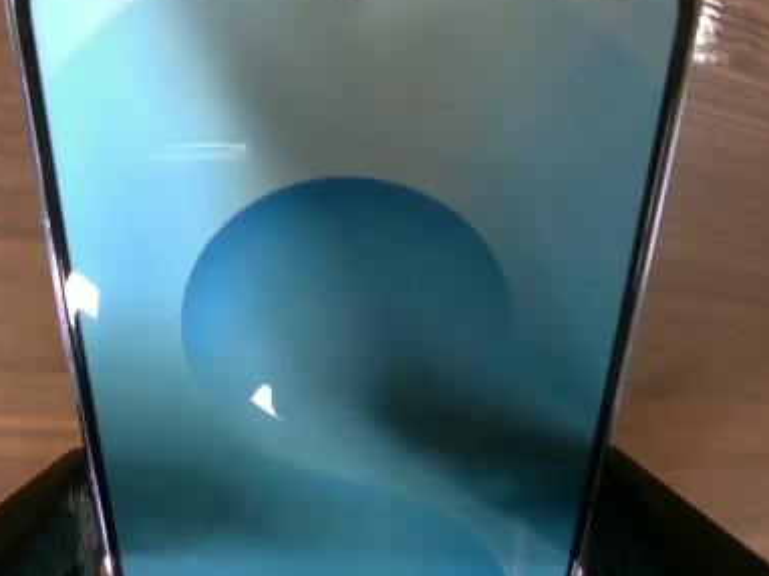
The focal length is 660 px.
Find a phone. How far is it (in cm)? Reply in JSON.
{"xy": [357, 101], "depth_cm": 7.0}
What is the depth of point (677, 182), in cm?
20.4
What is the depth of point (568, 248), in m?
0.076
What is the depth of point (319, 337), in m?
0.080
